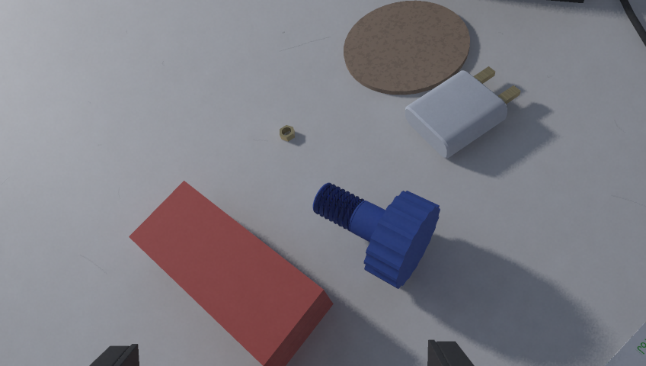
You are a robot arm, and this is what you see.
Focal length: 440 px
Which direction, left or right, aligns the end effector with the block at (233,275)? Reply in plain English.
Pretty sure it's left.
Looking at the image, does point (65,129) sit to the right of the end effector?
no
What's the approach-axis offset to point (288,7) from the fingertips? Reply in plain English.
26.4 centimeters ahead.
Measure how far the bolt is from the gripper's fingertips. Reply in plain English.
It's 9.0 centimeters.
